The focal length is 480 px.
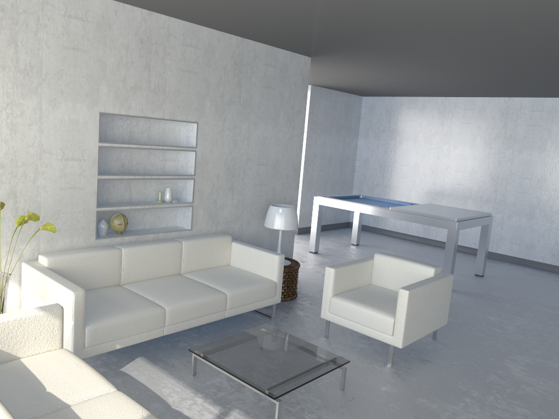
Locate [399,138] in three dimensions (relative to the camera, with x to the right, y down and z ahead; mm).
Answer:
(2135, -1254, 8588)

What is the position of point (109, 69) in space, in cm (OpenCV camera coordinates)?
(-128, -106, 366)

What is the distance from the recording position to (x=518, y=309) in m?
5.20

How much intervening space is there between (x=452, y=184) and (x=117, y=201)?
5.74m

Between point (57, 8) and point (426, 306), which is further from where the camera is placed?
point (426, 306)

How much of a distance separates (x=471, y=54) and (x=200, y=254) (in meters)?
3.07

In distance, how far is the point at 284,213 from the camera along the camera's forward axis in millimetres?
4723

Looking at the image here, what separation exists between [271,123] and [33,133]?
2.37 metres

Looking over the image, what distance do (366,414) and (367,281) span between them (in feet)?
5.06

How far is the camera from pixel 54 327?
259cm

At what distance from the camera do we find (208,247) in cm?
435

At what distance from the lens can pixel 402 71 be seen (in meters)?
5.76

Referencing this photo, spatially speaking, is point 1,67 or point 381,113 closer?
point 1,67

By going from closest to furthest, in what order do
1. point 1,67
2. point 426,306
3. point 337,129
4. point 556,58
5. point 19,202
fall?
1. point 1,67
2. point 19,202
3. point 426,306
4. point 556,58
5. point 337,129

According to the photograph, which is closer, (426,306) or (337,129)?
(426,306)

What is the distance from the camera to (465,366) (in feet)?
12.1

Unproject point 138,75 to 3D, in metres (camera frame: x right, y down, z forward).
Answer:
(-1.12, -1.07, 3.84)

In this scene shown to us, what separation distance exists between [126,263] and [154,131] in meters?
1.22

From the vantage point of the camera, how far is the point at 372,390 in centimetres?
320

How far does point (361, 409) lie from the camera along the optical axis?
2.96 metres

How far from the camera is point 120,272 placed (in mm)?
3738

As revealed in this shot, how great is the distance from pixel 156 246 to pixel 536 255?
19.1 ft

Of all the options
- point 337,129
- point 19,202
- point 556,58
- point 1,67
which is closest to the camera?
point 1,67
